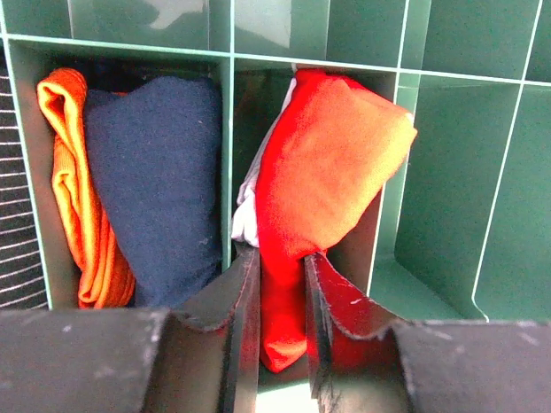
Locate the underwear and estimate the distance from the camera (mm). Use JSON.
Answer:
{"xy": [321, 170], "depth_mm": 117}

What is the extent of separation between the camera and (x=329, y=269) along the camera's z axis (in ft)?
0.352

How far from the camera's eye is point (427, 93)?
0.191m

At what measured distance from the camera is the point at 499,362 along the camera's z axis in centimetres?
3.0

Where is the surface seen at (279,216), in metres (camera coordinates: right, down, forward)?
(0.001, 0.004, 0.119)

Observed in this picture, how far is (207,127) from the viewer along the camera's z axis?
0.386 feet

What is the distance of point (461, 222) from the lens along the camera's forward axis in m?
0.170

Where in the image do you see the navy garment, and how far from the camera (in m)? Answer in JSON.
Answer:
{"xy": [157, 170], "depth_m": 0.114}

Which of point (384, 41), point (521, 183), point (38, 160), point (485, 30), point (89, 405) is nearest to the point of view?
point (89, 405)

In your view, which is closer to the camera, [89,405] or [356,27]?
[89,405]

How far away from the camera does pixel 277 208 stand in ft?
0.390

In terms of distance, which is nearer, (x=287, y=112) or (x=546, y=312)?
(x=287, y=112)

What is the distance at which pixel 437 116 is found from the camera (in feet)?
0.604

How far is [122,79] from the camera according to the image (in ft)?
0.485

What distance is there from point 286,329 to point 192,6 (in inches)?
5.74

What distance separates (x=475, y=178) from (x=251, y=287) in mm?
126

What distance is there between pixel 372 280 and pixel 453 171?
0.075 meters

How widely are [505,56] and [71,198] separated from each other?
182 mm

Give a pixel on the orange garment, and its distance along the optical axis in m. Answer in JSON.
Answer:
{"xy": [73, 170], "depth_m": 0.118}

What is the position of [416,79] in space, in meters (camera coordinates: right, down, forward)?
(0.060, -0.054, 0.146)
